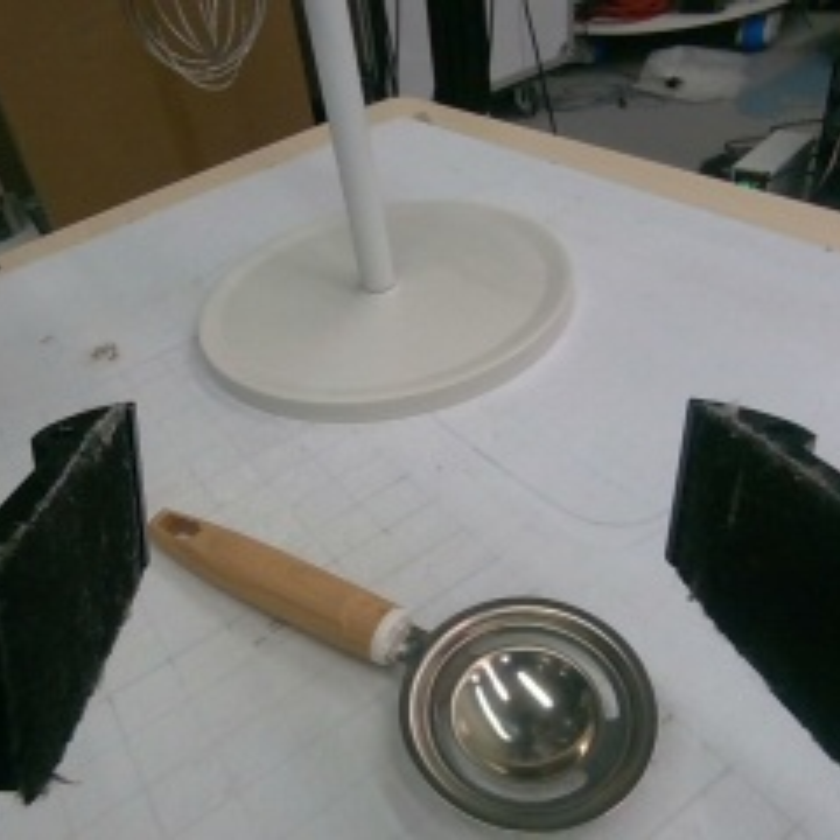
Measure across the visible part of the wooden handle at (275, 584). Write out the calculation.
Real size ≈ 2.2 cm
Endpoints: (262, 612), (289, 555)
Size in the image = √((289 − 262)² + (612 − 555)²) = 63 px
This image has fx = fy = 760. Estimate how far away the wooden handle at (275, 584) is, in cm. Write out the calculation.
Depth = focal length × real size ÷ size in the image = 760 × 2.2 ÷ 63 = 26.5 cm
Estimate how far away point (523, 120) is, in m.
2.367
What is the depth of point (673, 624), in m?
0.242
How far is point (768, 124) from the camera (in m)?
2.007
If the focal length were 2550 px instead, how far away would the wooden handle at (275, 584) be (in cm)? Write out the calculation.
Depth = focal length × real size ÷ size in the image = 2550 × 2.2 ÷ 63 = 89.0 cm
